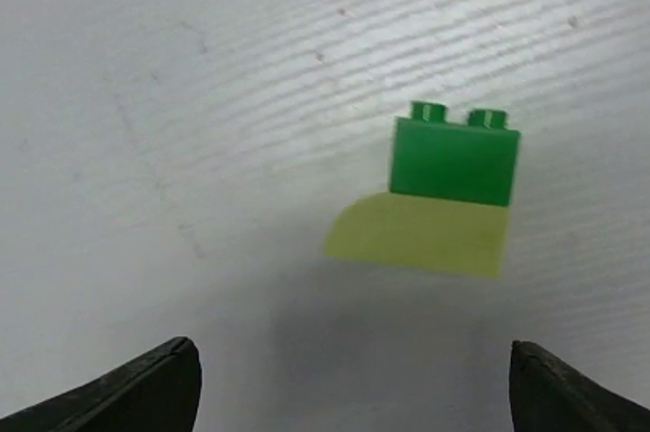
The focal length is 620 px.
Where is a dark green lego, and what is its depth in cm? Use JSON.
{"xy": [442, 162], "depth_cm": 15.7}
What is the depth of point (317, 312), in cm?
20.2
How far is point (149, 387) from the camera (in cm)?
11.9
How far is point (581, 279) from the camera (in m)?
0.192
